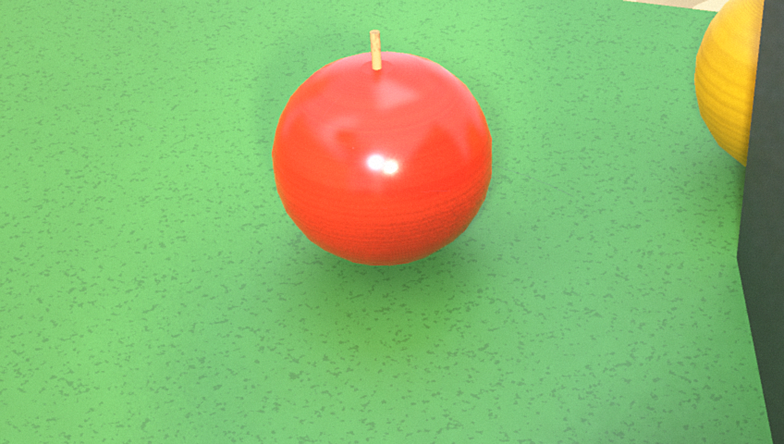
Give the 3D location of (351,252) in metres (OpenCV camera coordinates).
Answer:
(-0.011, 0.008, 0.365)

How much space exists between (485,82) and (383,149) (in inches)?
5.07

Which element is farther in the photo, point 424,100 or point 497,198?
point 497,198

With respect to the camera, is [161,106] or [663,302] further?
[161,106]

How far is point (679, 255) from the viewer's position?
1.246 ft

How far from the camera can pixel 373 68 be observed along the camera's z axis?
14.22 inches

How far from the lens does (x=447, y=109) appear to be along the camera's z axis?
14.03 inches

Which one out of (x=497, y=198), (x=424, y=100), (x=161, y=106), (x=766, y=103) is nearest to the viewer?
(x=766, y=103)

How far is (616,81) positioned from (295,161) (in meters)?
0.149

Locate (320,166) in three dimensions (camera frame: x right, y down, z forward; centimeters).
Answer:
(-1.8, -1.4, 35.2)

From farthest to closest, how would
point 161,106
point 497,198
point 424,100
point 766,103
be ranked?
1. point 161,106
2. point 497,198
3. point 424,100
4. point 766,103

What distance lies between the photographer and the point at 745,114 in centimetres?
38.2

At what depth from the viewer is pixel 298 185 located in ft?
1.177

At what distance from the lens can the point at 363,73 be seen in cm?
36.0

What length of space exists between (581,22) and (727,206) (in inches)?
5.01

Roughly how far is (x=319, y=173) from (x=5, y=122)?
157 millimetres

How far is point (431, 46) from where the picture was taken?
49.3cm

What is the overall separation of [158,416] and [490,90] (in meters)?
0.181

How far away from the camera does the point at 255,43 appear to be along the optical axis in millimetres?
502

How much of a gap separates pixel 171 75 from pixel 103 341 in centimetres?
14.9

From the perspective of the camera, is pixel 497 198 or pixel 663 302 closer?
pixel 663 302

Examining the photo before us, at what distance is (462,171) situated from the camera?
14.03 inches

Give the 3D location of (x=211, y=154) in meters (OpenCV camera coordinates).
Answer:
(-0.057, -0.021, 0.438)
